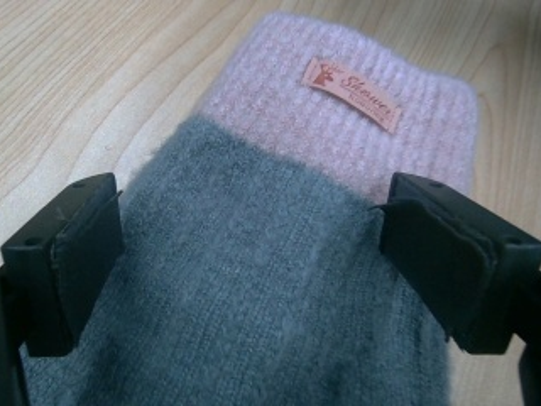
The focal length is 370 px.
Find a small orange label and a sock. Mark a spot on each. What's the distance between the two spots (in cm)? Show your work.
Small orange label: at (330, 76), depth ≈ 10.7 cm
Sock: at (259, 310), depth ≈ 8.3 cm
Gap in the image plane ≈ 6.6 cm
Depth gap = 10.7 − 8.3 = 2.4 cm
Straight-line distance = √(gap in the image plane² + depth gap²) = √(6.6² + 2.4²) = 7.0 cm
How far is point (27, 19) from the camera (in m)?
0.16
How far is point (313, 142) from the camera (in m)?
0.10
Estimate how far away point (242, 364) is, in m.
0.08
